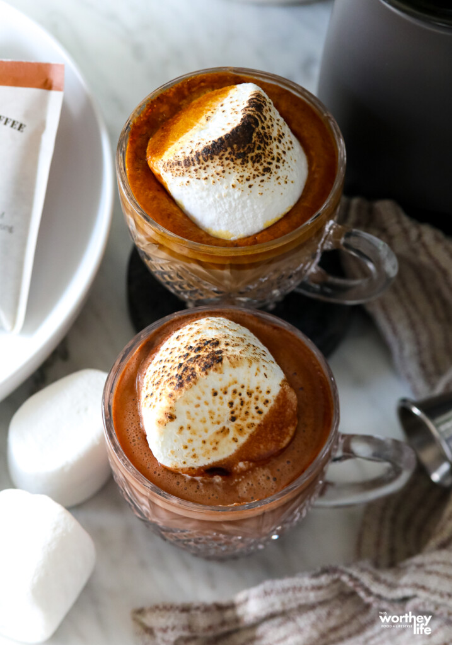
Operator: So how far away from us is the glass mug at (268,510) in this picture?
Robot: 37.1 cm, roughly.
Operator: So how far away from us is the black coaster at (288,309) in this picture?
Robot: 48.3 cm, roughly.
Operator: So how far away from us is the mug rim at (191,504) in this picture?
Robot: 36.0 cm, roughly.
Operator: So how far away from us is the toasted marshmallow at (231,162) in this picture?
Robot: 39.4 cm, roughly.
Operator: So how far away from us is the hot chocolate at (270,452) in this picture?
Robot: 37.0 cm, roughly.
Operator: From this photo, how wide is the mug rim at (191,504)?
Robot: Approximately 8.2 cm.
